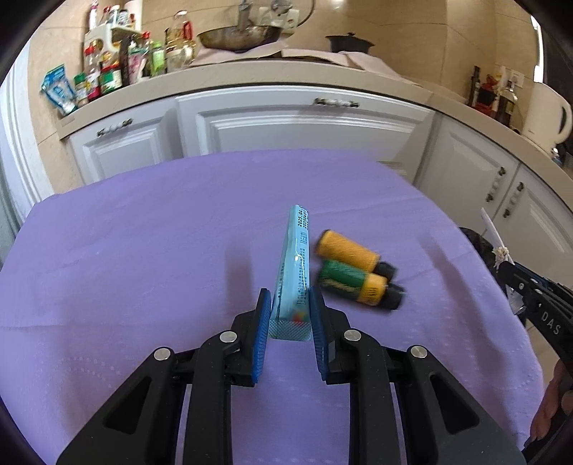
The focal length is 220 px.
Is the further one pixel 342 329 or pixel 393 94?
pixel 393 94

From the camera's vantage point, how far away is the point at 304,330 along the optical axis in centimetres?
10.7

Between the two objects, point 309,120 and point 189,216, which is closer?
point 189,216

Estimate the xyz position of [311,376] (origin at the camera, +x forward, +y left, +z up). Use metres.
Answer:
(0.119, -0.014, -0.085)

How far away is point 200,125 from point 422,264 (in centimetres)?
51.8

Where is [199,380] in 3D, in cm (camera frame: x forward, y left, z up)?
(5.2, 2.7, -4.2)

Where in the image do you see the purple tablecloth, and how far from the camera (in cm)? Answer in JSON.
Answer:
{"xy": [143, 250], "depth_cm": 18.5}

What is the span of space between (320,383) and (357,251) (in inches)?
4.08

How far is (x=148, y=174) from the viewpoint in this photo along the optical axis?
0.291m

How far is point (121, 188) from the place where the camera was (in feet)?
0.861

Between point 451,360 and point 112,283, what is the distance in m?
0.299

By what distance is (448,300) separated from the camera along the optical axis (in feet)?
0.511

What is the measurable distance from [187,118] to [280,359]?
51.7 cm

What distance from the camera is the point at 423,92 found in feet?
1.631

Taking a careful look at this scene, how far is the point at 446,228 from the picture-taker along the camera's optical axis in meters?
0.228

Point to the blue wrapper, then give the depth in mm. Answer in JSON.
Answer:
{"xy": [294, 264], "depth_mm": 126}

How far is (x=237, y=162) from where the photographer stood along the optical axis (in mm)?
315

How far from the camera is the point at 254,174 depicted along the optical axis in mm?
290

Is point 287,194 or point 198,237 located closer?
point 198,237
